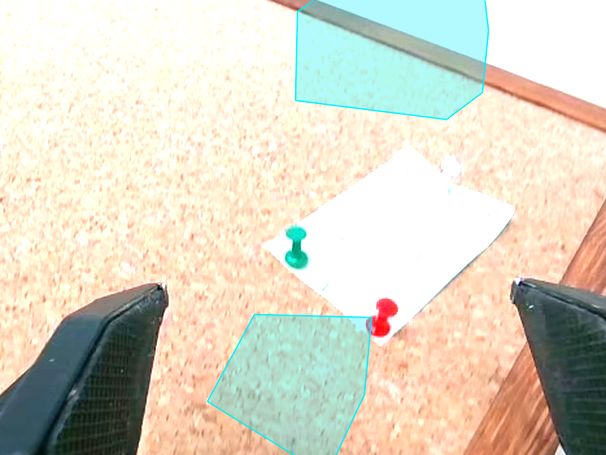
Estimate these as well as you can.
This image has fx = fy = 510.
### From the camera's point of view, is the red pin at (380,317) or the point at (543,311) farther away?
the red pin at (380,317)

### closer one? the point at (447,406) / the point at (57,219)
the point at (447,406)

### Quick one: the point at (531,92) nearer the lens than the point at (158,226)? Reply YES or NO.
NO

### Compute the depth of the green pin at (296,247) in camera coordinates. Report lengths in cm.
about 15.8 cm

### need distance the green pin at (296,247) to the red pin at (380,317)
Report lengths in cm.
about 3.4 cm

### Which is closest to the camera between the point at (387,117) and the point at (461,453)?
the point at (461,453)

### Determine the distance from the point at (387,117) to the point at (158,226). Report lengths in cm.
about 11.2 cm

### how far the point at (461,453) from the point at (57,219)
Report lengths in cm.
about 14.3 cm

